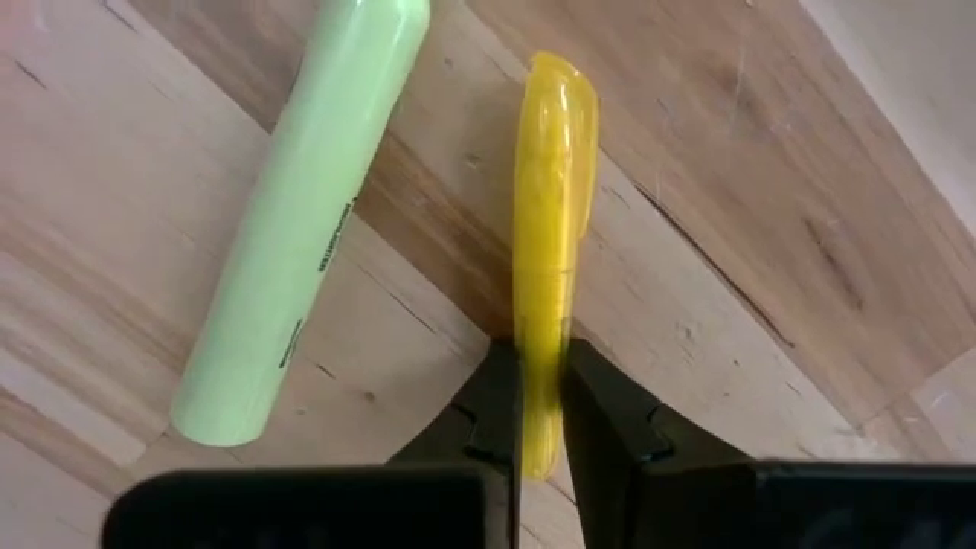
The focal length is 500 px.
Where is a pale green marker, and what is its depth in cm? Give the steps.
Location: (368, 37)
Edges: (251, 198), (338, 231)
Apparent span = sqrt((338 - 251)**2 + (231 - 198)**2) = 93 px
Actual span ~ 1.5 cm
Depth = focal length * actual span / apparent span = 500 * 1.5 / 93 = 8.1 cm
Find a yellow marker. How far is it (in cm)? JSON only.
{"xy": [557, 124], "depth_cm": 8.7}
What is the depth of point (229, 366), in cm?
9.2
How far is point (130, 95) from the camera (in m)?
0.090
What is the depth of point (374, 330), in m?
0.105
